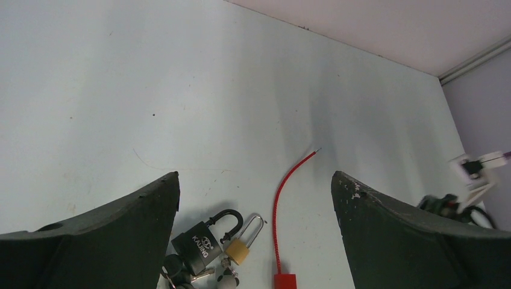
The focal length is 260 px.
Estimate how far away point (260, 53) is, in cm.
56.2
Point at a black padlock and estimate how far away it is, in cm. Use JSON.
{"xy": [196, 245], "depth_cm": 34.2}
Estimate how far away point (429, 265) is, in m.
0.06
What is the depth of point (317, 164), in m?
0.51
